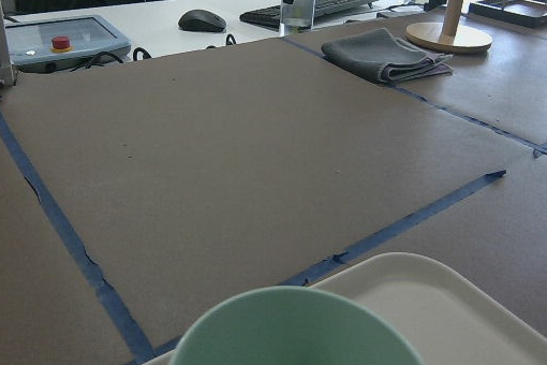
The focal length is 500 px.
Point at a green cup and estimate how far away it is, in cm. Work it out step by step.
Position in the image: (275, 332)
Edge pixels: (187, 332), (396, 332)
Size in pixels = 396 - 187 = 209 px
Physical size ≈ 7.3 cm
Distance = focal length · physical size / size in pixels = 500 · 7.3 / 209 = 17.5 cm
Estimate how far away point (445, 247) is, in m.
0.327
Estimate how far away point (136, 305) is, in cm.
27.0
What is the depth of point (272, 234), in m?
0.330
